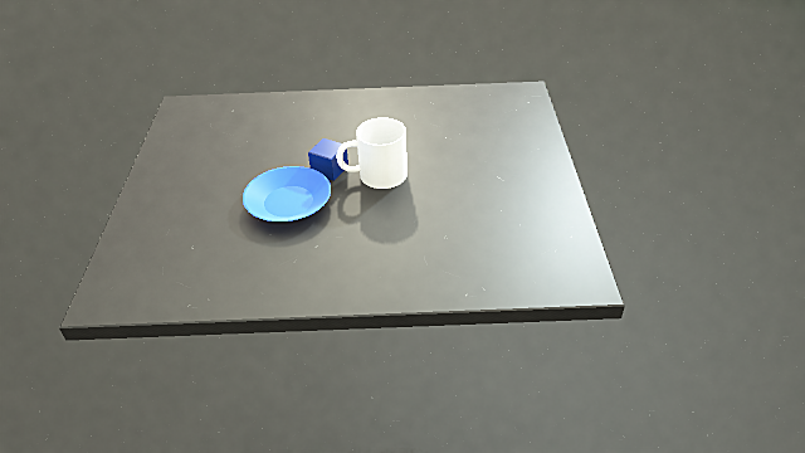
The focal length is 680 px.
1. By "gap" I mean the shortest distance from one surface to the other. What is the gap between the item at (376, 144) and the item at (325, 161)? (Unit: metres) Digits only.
0.007
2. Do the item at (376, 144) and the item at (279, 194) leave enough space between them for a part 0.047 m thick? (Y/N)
N
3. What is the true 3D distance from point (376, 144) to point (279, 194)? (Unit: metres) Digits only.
0.188
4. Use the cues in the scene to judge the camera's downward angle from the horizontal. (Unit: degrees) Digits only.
42
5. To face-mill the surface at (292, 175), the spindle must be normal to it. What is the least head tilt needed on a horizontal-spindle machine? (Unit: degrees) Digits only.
57
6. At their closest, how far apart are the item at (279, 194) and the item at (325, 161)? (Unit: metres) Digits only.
0.010
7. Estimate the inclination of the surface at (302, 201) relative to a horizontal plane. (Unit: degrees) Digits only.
1
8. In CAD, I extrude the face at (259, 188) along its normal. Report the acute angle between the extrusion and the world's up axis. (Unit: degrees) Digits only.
33
